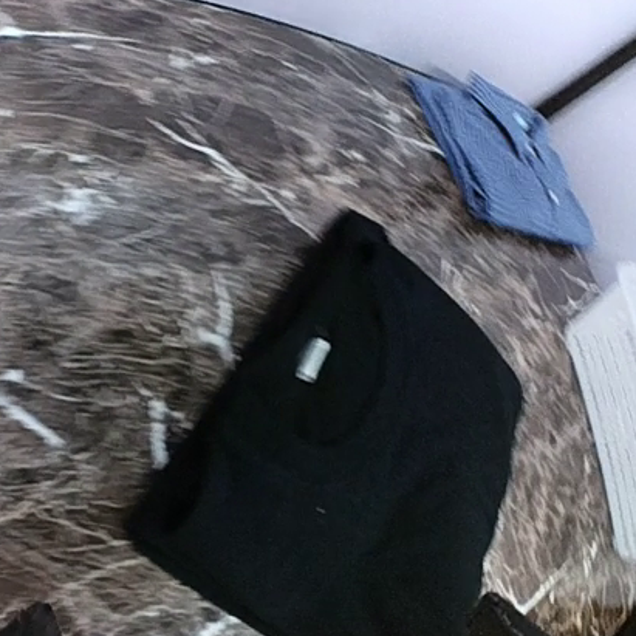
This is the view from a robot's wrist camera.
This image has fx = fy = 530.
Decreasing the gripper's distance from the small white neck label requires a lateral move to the right.
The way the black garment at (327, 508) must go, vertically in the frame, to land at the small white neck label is up.
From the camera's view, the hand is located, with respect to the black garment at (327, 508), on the left.
